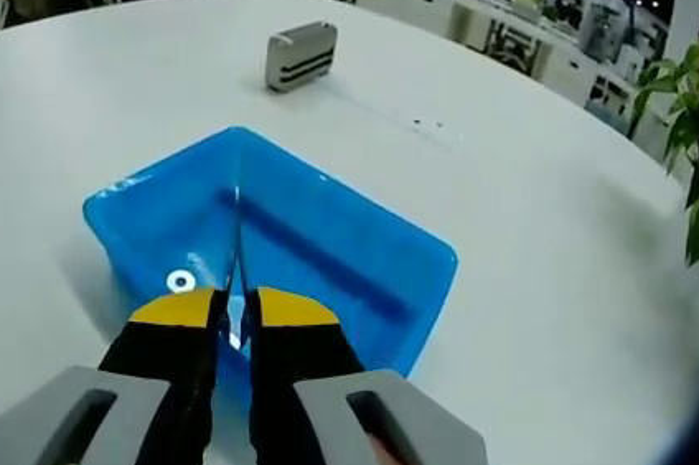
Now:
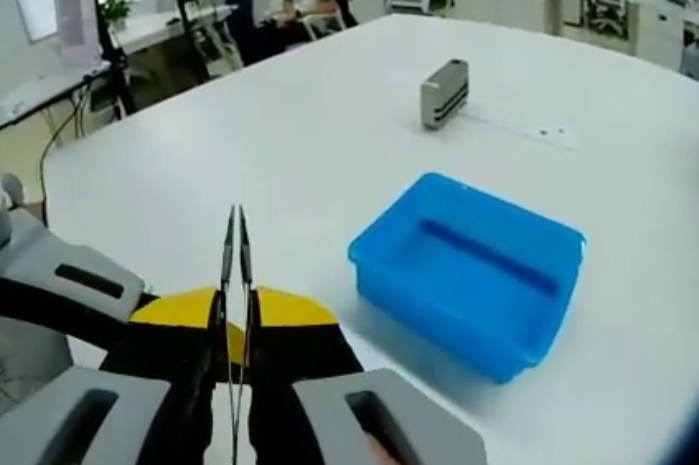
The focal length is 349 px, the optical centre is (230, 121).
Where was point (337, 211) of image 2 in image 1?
[123, 162]
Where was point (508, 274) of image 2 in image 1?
[336, 285]
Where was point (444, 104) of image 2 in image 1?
[295, 65]
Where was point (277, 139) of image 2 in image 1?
[96, 76]
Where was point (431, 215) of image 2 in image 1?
[231, 184]
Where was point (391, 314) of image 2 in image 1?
hidden
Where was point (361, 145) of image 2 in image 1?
[184, 95]
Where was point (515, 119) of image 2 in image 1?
[384, 102]
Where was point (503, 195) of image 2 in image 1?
[348, 180]
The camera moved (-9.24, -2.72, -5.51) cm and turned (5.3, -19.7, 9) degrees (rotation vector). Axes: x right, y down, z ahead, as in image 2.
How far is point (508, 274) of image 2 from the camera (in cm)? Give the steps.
In image 1: (336, 285)
Lens distortion: too large to triangulate
Depth by eye ~ 19.8 cm
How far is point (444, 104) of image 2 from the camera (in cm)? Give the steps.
In image 1: (295, 65)
Lens distortion: too large to triangulate
Depth by eye ~ 40.6 cm
